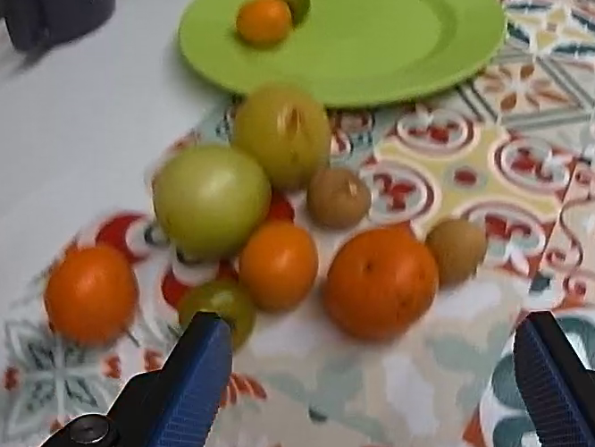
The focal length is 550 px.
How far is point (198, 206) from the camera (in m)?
0.21
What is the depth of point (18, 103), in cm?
33.0
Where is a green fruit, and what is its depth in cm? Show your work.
Location: (208, 196)
Opposite edges: (170, 238), (250, 158)
Size in the image = sqrt((250 - 170)^2 + (238 - 158)^2) = 113 px
Real size: about 4.7 cm
Depth = focal length * real size / size in the image = 550 * 4.7 / 113 = 22.9 cm
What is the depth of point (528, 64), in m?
0.35
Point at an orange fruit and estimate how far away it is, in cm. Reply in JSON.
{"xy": [88, 297], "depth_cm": 18.4}
